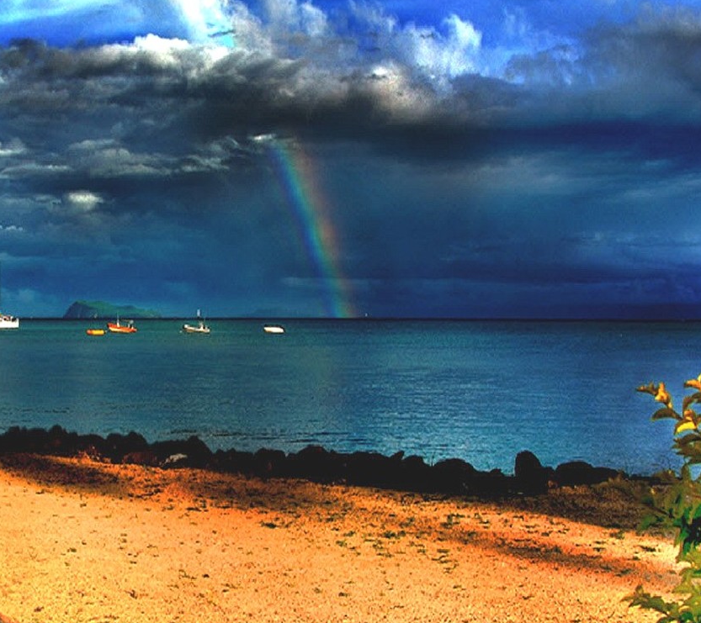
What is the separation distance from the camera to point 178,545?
10297 millimetres

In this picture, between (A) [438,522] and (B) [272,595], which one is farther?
(A) [438,522]

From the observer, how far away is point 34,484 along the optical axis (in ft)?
44.9

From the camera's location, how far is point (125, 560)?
937cm

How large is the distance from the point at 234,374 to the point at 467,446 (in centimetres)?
3402

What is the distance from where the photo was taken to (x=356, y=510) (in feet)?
42.4

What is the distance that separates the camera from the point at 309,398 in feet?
142

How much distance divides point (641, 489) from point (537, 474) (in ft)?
6.89

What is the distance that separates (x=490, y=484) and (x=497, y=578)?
5.65 metres

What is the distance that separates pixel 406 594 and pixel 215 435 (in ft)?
69.6

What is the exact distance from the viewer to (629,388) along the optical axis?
175 feet

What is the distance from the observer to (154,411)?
3642cm

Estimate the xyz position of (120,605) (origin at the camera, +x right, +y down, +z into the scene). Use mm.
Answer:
(-2271, 2924, 7738)

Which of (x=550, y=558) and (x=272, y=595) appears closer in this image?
(x=272, y=595)

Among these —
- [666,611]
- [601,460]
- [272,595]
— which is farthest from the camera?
[601,460]

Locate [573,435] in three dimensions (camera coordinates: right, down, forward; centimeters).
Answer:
(845, 486, 3288)

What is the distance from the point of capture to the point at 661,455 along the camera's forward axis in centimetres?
2786

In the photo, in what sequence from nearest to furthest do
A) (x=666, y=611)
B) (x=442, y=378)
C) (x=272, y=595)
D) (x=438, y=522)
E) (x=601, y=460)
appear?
(x=666, y=611) → (x=272, y=595) → (x=438, y=522) → (x=601, y=460) → (x=442, y=378)

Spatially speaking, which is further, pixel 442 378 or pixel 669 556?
pixel 442 378

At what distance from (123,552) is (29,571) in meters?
1.32

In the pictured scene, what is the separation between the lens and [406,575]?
9362mm

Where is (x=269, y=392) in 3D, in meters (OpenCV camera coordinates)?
(-4.79, 4.77, 46.90)

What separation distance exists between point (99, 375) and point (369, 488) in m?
46.4
